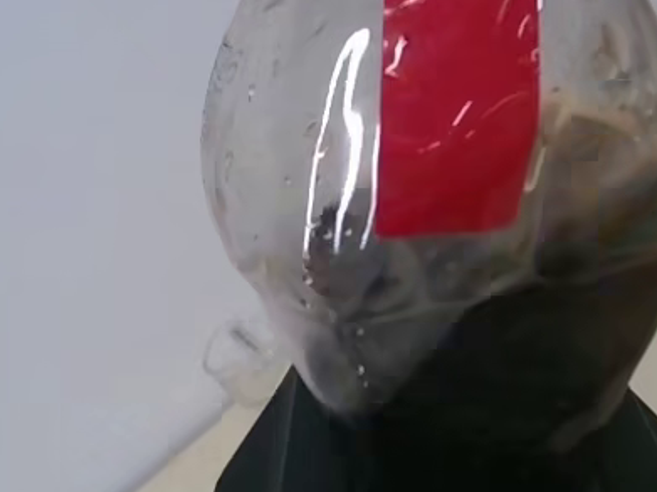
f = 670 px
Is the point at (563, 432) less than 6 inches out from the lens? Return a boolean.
true

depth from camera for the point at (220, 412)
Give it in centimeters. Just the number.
54.0

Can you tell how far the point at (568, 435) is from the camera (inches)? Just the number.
2.5

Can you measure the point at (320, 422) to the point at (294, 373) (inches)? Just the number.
0.4

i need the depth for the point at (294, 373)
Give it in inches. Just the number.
3.0

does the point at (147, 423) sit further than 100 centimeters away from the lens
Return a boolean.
false

